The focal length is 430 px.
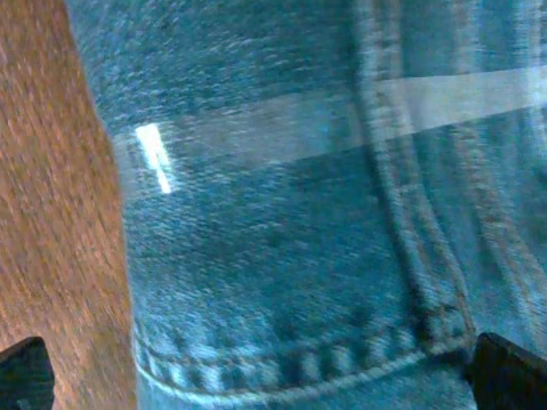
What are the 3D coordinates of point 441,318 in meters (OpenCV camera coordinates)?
(0.037, 0.025, 0.095)

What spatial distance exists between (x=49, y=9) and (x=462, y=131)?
4.43 inches

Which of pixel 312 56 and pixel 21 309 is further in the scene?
pixel 21 309

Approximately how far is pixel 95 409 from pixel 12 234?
0.053 meters

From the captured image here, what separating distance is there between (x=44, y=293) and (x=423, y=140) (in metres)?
0.105

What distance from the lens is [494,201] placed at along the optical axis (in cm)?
12.0

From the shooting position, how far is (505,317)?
0.110 metres

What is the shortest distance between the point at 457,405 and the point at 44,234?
0.108 m

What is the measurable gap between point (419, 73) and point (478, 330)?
6.3cm

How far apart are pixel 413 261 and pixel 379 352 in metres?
0.021

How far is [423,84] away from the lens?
0.349ft

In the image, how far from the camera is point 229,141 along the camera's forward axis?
80mm

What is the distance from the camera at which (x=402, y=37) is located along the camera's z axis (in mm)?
99

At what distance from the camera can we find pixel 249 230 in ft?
0.268

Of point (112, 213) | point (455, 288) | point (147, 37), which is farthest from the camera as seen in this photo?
point (112, 213)

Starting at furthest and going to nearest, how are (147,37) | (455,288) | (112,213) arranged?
(112,213) → (455,288) → (147,37)

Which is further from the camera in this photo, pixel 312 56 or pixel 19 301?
pixel 19 301

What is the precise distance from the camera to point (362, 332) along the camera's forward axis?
0.290 ft

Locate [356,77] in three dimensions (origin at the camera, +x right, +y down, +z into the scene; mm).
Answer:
(17, -26, 90)

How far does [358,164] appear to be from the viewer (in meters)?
0.090

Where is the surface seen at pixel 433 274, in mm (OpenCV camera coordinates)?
(35, 16, 96)

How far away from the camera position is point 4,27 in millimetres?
105

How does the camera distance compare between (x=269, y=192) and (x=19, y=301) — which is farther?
(x=19, y=301)
